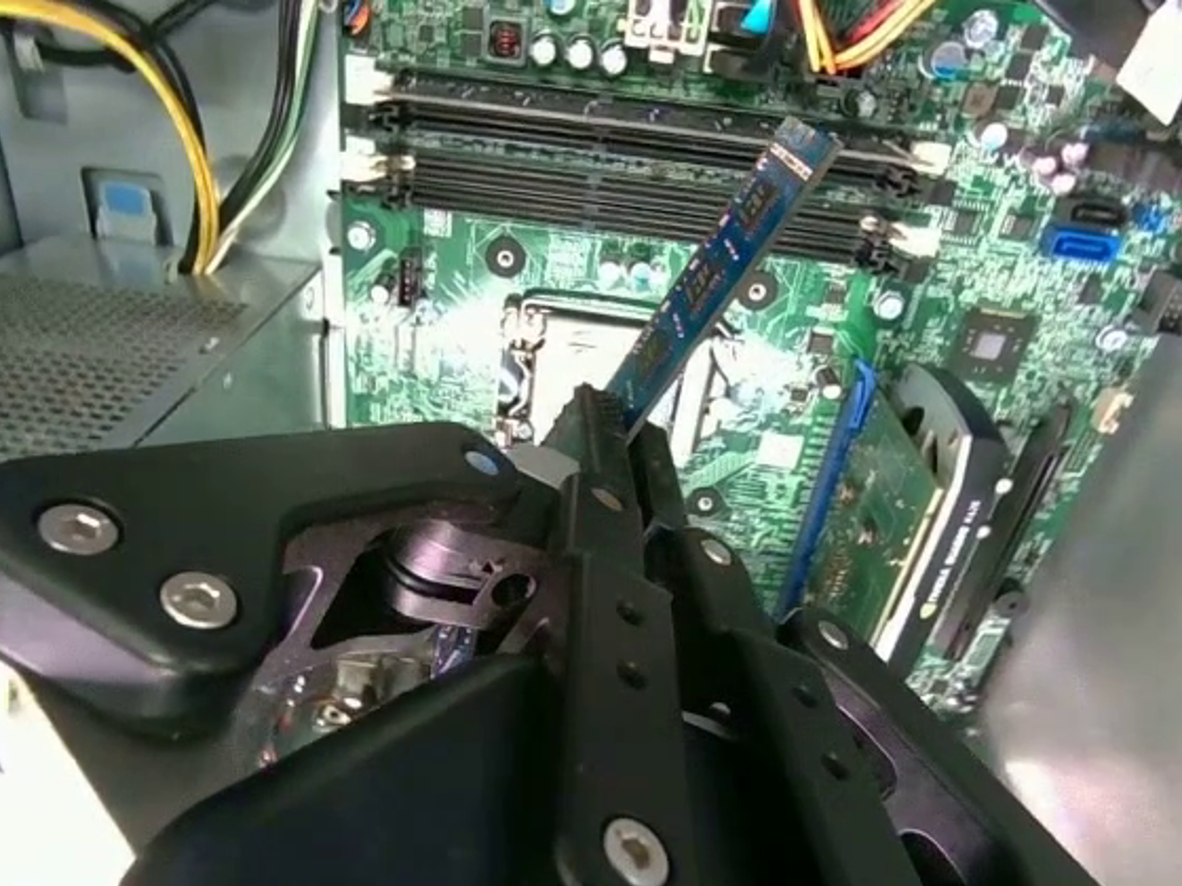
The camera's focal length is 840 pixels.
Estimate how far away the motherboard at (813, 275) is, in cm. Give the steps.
Real span ≈ 25.2 cm
Endpoints: (344, 52), (1119, 421)
Span in pixels = √((1119 - 344)² + (421 - 52)²) = 858 px
Distance = focal length · real span / span in pixels = 840 · 25.2 / 858 = 24.7 cm
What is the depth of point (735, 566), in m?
0.13
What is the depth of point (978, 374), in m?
0.25
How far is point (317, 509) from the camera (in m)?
0.09
